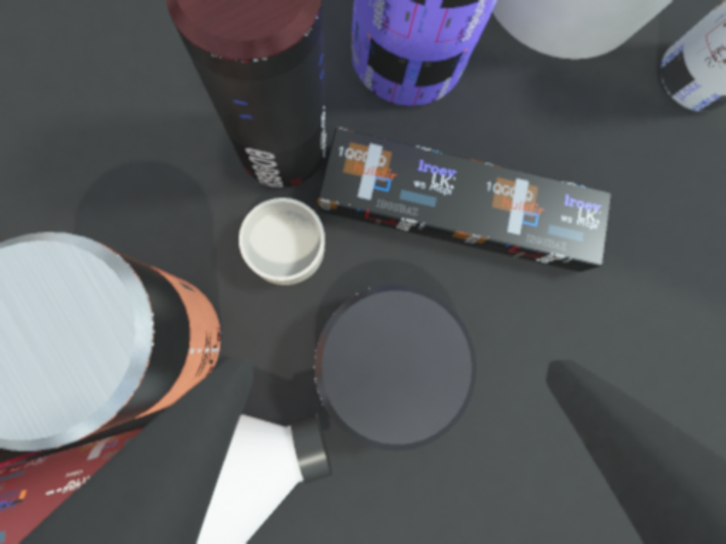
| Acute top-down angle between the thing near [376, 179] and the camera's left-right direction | 12 degrees |
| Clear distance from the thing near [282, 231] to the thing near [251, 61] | 0.5 inches |
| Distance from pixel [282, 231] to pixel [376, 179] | 2.5 inches |
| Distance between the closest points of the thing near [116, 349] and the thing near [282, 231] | 1.2 inches |
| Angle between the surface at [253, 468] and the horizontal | 33 degrees |
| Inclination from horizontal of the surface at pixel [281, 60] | 89 degrees |
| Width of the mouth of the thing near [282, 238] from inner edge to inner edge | 1.7 inches |
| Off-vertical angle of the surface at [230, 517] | 50 degrees |
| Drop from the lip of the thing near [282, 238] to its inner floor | 0.7 inches |
